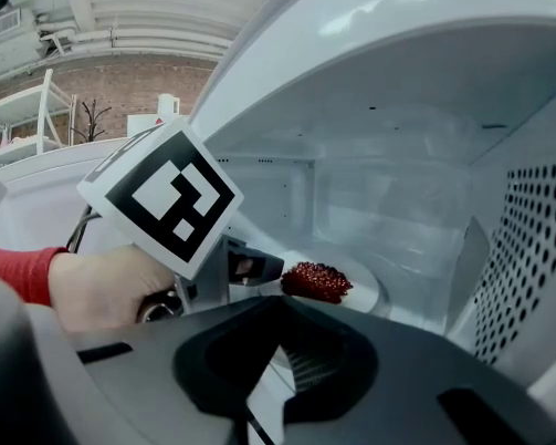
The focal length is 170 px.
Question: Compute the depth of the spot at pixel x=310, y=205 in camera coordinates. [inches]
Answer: 13.6 in

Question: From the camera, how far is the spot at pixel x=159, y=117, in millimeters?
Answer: 1028 mm

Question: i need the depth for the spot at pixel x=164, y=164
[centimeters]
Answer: 7.0 cm

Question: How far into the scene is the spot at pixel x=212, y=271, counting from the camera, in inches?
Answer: 3.9 in

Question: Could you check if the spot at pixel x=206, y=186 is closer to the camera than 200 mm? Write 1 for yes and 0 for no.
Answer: 1

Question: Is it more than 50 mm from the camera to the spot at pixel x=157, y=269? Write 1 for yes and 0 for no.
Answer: 1

